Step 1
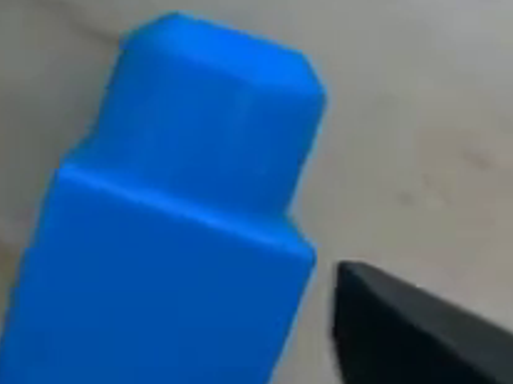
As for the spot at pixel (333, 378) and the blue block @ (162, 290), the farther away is the spot at pixel (333, 378).
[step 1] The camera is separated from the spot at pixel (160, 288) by 3.5in.
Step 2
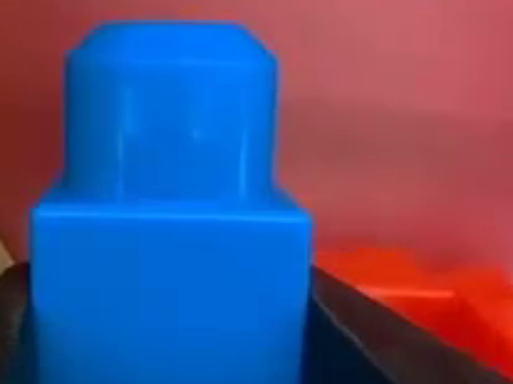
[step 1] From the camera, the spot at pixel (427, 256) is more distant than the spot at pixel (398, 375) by 1.5in.
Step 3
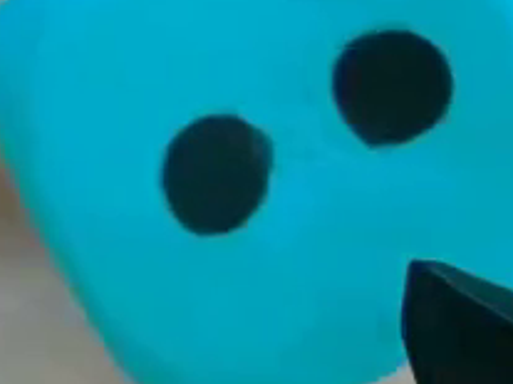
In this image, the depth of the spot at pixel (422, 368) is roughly 4.3in.
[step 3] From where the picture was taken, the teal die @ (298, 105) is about 4.7in away.
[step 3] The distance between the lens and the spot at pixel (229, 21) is 4.6in.
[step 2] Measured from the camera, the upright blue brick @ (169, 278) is 3.4in away.
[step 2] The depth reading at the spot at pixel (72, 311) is 3.3in.
